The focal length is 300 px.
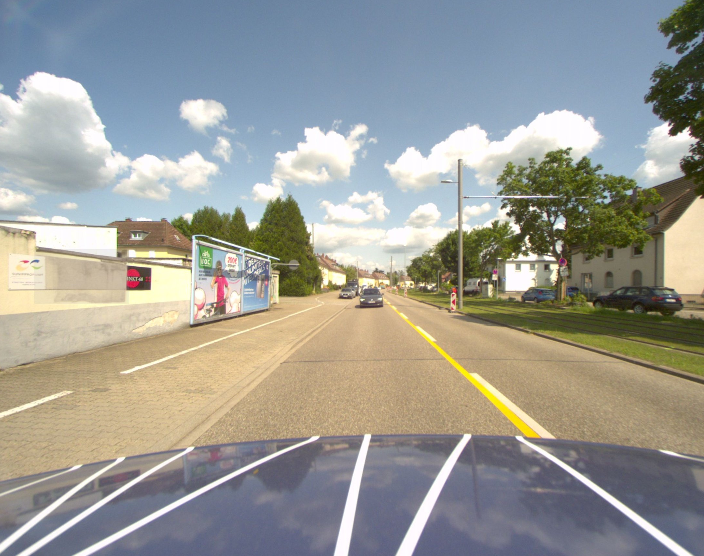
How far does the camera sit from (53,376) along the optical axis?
5.32 m

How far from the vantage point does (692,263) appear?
24805 millimetres

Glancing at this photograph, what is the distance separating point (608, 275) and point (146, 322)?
41480 mm

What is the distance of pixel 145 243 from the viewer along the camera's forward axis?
130ft

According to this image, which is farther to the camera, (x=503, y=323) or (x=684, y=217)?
(x=684, y=217)

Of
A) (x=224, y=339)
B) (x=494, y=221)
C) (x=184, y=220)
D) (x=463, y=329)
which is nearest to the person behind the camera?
(x=224, y=339)

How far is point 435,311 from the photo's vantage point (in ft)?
62.6

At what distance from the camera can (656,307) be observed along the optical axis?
14.8 metres

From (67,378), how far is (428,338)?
26.5 feet

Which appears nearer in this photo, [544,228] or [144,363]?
[144,363]

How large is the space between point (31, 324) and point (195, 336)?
154 inches

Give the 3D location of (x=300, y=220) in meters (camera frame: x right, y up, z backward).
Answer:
(-6.77, 7.61, -40.35)

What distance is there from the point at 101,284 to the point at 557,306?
2613 centimetres

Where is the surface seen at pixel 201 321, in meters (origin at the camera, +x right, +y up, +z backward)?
(-5.21, -1.56, -10.63)

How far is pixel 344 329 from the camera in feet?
38.0

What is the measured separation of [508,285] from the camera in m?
55.7

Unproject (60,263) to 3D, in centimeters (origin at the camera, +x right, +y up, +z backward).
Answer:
(-558, 26, -604)

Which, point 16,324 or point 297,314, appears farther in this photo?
point 297,314

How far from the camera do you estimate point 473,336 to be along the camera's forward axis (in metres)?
9.32

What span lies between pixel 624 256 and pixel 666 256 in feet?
13.9

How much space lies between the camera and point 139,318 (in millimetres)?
7966

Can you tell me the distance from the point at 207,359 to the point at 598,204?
28198 mm

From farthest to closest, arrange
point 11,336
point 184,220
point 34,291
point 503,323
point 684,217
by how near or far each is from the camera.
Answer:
point 184,220
point 684,217
point 503,323
point 34,291
point 11,336
